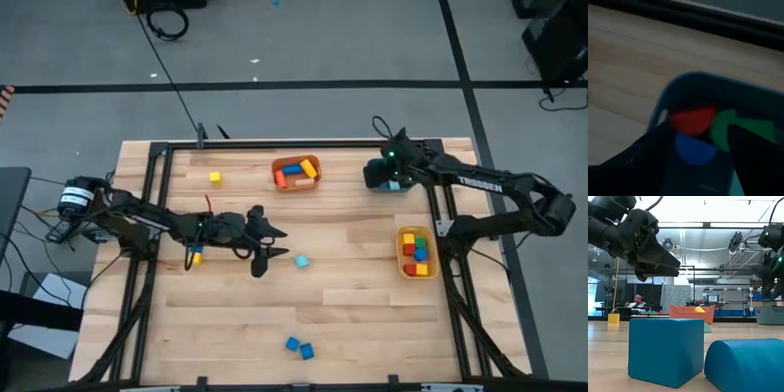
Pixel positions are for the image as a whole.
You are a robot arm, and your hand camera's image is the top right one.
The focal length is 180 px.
The depth of the teal bin at pixel column 687, row 79 is 14.7 centimetres.
The segment joining the surface at column 755, row 28 and the teal bin at pixel column 687, row 79 has a length of 11.6 centimetres.
From where the picture was taken, the surface at column 716, row 99 is about 17.5 centimetres away.
The surface at column 755, row 28 sits 20.4 centimetres from the camera.
Measured from the camera, the red block at pixel column 693, row 119 is 16.1 centimetres away.
